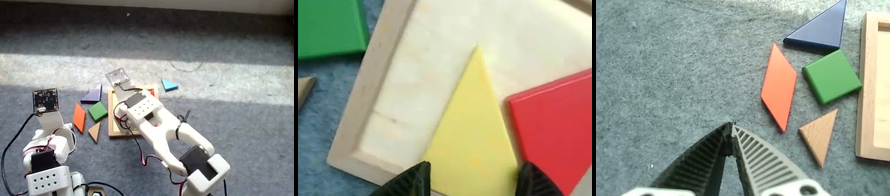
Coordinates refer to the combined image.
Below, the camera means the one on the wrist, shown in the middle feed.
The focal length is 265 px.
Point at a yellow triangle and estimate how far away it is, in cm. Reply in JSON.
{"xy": [474, 148], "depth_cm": 12.1}
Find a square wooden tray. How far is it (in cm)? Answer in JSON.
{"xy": [373, 72], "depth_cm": 11.0}
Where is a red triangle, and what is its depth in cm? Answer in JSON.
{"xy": [571, 131], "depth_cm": 11.5}
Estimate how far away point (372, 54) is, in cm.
10.8
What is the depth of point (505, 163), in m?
0.123
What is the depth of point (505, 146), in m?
0.121
